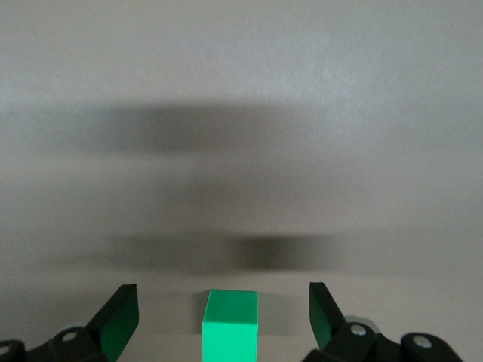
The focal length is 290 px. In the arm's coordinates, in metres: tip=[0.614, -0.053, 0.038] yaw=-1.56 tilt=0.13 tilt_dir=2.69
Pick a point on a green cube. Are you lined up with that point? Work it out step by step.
Green cube: pixel (232, 316)
Spot straight below the gripper: (230, 256)
Offset right in the image ≈ 0.003 m
Offset up in the image ≈ -0.029 m
Image right, in the arm's axes = (cos(yaw), sin(yaw)) = (cos(-1.56), sin(-1.56)) = (0.011, -1.000)
Image up, in the arm's axes = (-sin(yaw), cos(yaw)) = (1.000, 0.011)
Move = offset right × image right + offset up × image up = 0.003 × (0.011, -1.000) + (-0.029) × (1.000, 0.011) = (-0.029, -0.003) m
Goal = tip + move = (0.614, -0.053) + (-0.029, -0.003) = (0.585, -0.056) m
Length of the move = √((-0.029)² + (-0.003)²) = 0.029 m
Lined up (within 0.02 m)? 0.029 ≥ 0.02, so no
